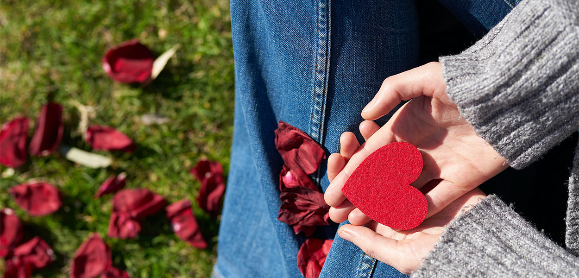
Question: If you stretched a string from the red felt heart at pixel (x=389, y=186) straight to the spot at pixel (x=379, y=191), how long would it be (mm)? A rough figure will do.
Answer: approx 9 millimetres

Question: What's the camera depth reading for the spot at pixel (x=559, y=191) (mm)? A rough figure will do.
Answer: The camera is 446 millimetres from the spot at pixel (x=559, y=191).

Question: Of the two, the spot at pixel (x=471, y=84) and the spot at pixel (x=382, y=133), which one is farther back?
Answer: The spot at pixel (x=382, y=133) sits farther back.

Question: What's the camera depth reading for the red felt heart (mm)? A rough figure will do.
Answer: Approximately 395 millimetres.

